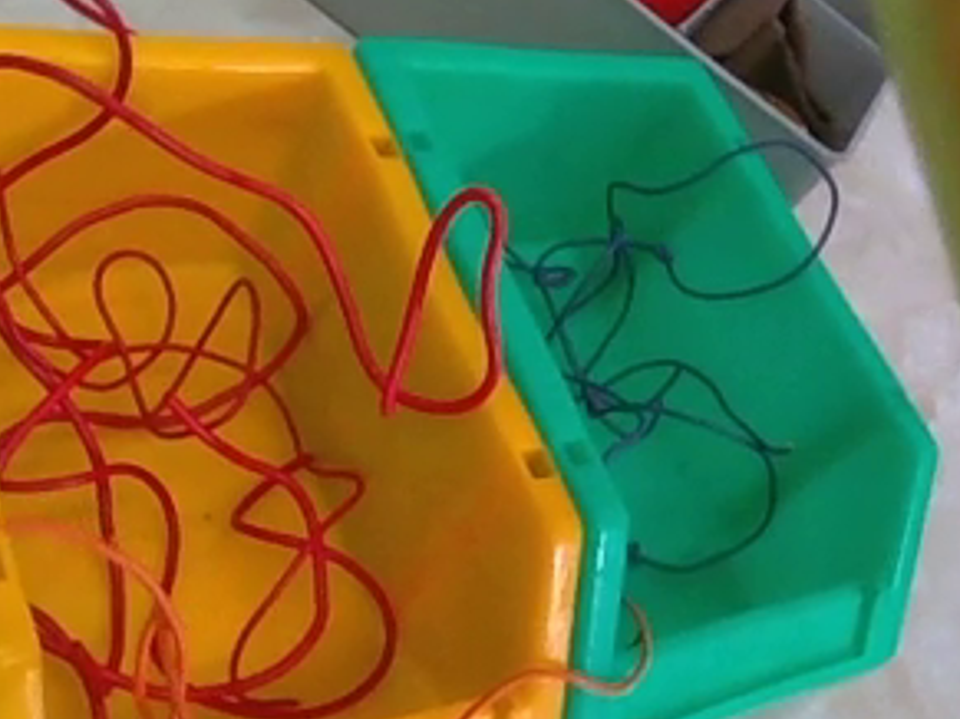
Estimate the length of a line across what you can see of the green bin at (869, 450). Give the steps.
Real size ~ 18.3 cm
Edge pixels: (593, 53), (771, 702)
Size in the image = sqrt((771 - 593)**2 + (702 - 53)**2) = 673 px
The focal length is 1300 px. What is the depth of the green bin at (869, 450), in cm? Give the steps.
Distance = focal length * real size / size in the image = 1300 * 18.3 / 673 = 35.3 cm
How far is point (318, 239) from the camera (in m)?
0.311
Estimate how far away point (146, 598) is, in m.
0.297
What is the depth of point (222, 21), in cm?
42.5
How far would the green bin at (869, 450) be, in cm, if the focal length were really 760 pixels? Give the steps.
Distance = focal length * real size / size in the image = 760 * 18.3 / 673 = 20.7 cm
